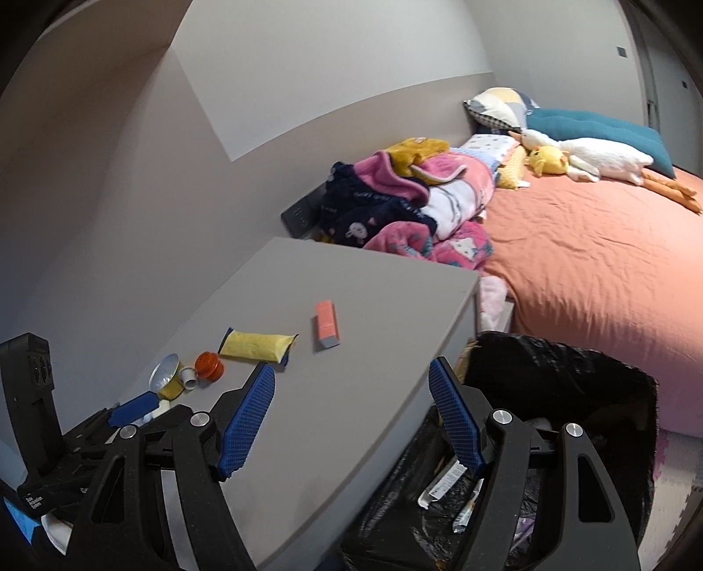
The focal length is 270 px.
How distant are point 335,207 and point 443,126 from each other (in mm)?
918

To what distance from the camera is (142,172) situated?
1.202ft

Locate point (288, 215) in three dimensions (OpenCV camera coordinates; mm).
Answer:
(-163, -202, 645)

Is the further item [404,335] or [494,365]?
[494,365]

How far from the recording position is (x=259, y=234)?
60.8 centimetres

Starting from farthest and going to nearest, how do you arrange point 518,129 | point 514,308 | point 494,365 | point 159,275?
point 518,129 > point 514,308 > point 159,275 > point 494,365

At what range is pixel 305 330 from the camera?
1.181ft

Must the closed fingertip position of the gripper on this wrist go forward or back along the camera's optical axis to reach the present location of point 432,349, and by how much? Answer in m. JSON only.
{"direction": "forward", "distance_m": 0.138}

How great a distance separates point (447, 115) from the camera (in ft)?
3.576

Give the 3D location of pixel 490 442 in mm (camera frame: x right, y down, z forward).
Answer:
(42, 45, 66)

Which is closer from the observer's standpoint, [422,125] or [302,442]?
[302,442]

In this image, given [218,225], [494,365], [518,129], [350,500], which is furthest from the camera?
[518,129]

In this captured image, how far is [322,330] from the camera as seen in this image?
0.320 meters

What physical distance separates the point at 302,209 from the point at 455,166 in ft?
1.549

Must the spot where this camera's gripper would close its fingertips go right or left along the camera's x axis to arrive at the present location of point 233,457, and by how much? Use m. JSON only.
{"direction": "left", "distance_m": 0.038}

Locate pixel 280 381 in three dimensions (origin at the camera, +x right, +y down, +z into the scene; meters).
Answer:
(-0.088, 0.105, 0.308)

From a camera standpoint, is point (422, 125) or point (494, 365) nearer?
point (494, 365)

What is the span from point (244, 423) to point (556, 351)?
38.6cm

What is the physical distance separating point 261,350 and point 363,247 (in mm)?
325

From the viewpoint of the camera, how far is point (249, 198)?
0.563 m

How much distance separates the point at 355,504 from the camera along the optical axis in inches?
9.12

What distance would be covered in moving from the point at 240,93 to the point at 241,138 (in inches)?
4.66

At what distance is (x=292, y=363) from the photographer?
1.062 feet

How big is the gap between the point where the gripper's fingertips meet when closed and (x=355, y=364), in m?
0.166

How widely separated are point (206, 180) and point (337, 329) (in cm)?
43.4

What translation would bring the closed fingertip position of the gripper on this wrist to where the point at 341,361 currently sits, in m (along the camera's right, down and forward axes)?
(-0.014, 0.039, 0.171)

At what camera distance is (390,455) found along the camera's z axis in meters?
0.256
